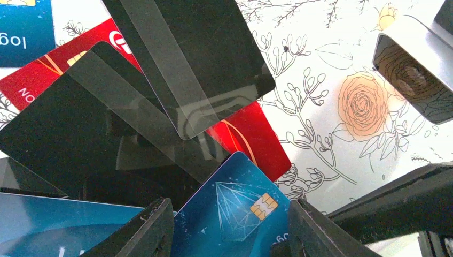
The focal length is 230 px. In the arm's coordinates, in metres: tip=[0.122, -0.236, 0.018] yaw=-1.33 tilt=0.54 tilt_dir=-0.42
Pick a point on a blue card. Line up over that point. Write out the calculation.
Blue card: at (232, 219)
Going straight down, the gripper lands at: (225, 205)
Gap right in the image ≈ 0.003 m
Gap up in the image ≈ -0.006 m
Image right, in the arm's axes = (cos(yaw), sin(yaw)) = (cos(-1.33), sin(-1.33)) = (0.238, -0.971)
Image up, in the arm's axes = (-sin(yaw), cos(yaw)) = (0.971, 0.238)
Move = gap right × image right + gap up × image up = 0.003 × (0.238, -0.971) + (-0.006) × (0.971, 0.238) = (-0.005, -0.004) m
New position = tip + move = (0.122, -0.236) + (-0.005, -0.004) = (0.117, -0.240) m
Distance to move = √((-0.005)² + (-0.004)²) = 0.006 m
Lined up to begin with (within 0.02 m)? 0.006 < 0.02, so yes
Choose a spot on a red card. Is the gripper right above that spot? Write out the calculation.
Red card: at (244, 134)
Going straight down, the gripper lands at: (225, 205)
Gap right in the image ≈ 0.012 m
Gap up in the image ≈ 0.032 m
Image right, in the arm's axes = (cos(yaw), sin(yaw)) = (cos(-1.33), sin(-1.33)) = (0.238, -0.971)
Image up, in the arm's axes = (-sin(yaw), cos(yaw)) = (0.971, 0.238)
Move = gap right × image right + gap up × image up = 0.012 × (0.238, -0.971) + 0.032 × (0.971, 0.238) = (0.034, -0.004) m
New position = tip + move = (0.122, -0.236) + (0.034, -0.004) = (0.156, -0.240) m
Distance to move = √(0.034² + (-0.004)²) = 0.034 m
Lined up (within 0.02 m)? 0.034 ≥ 0.02, so no
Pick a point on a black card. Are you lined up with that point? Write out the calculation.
Black card: at (189, 37)
Going straight down, the gripper lands at: (225, 205)
Gap right in the image ≈ -0.014 m
Gap up in the image ≈ 0.074 m
Image right, in the arm's axes = (cos(yaw), sin(yaw)) = (cos(-1.33), sin(-1.33)) = (0.238, -0.971)
Image up, in the arm's axes = (-sin(yaw), cos(yaw)) = (0.971, 0.238)
Move = gap right × image right + gap up × image up = -0.014 × (0.238, -0.971) + 0.074 × (0.971, 0.238) = (0.069, 0.031) m
New position = tip + move = (0.122, -0.236) + (0.069, 0.031) = (0.191, -0.205) m
Distance to move = √(0.069² + 0.031²) = 0.076 m
Lined up (within 0.02 m)? 0.076 ≥ 0.02, so no
